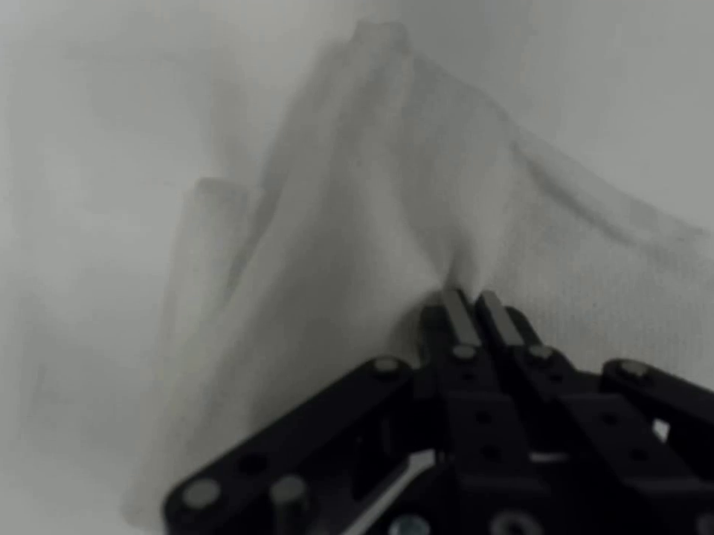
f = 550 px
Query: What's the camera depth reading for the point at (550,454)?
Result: 10 centimeters
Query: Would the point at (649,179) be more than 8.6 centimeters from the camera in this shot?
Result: yes
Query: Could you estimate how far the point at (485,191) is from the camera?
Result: 17 centimeters
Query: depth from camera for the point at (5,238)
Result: 17 centimeters
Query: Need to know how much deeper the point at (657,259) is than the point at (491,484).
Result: 9 centimeters
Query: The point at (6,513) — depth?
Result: 19 centimeters
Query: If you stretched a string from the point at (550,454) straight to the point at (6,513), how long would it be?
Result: 19 centimeters
